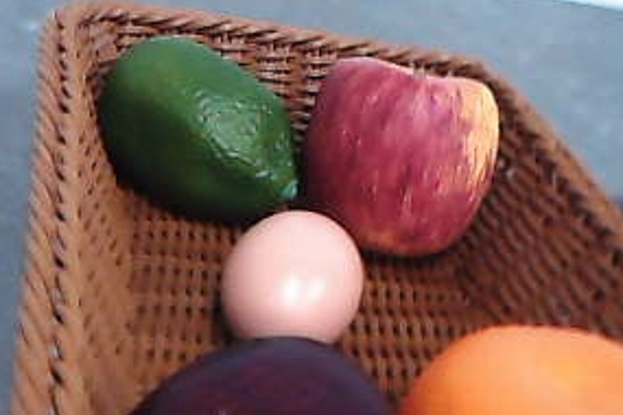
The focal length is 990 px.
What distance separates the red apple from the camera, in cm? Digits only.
34.2
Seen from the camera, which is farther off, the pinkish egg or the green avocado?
green avocado
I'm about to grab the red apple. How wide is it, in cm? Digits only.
6.8
